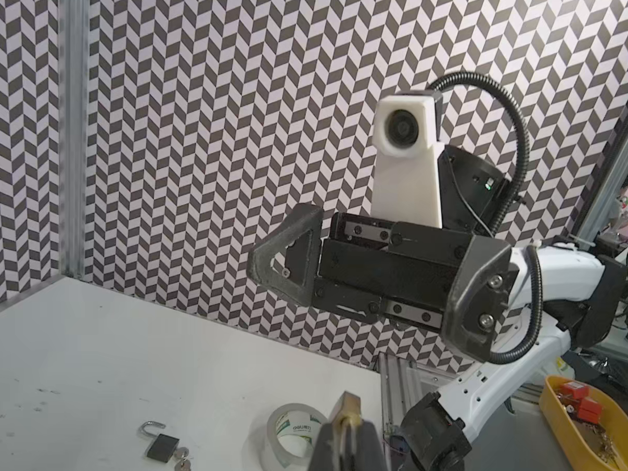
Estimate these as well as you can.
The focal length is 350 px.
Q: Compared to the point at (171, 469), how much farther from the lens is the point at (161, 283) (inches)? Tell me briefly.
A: Roughly 14.5 inches farther from the camera.
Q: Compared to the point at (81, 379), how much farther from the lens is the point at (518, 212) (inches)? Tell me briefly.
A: Roughly 4.8 inches farther from the camera.
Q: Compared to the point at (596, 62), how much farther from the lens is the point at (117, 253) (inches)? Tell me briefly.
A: Roughly 9.2 inches farther from the camera.
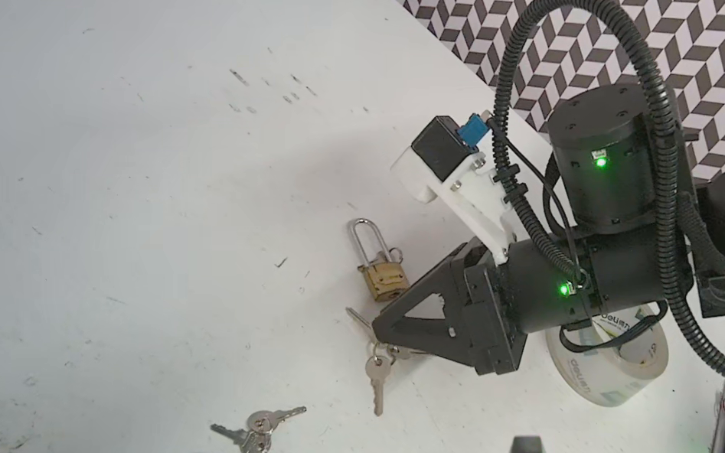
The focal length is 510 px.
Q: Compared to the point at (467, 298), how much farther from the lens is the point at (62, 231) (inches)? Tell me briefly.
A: Roughly 3.1 inches farther from the camera.
